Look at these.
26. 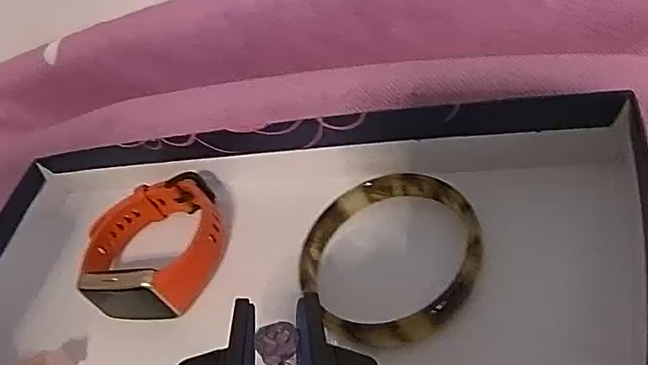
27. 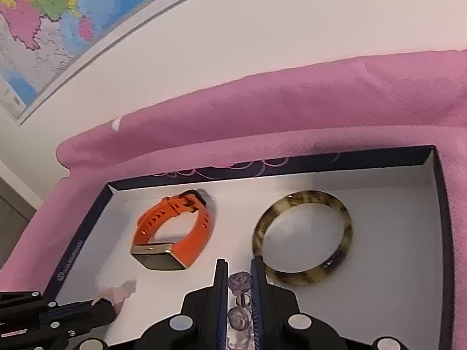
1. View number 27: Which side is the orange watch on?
left
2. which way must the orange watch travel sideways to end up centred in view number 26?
right
